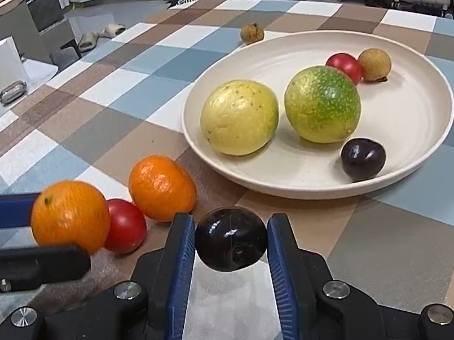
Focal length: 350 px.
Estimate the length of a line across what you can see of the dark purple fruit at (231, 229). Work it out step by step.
Real size ≈ 2.4 cm
Edges: (231, 207), (231, 270)
Apparent size = 270 − 207 = 63 px
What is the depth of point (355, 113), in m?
0.199
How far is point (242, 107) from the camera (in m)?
0.205
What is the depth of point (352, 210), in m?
0.184
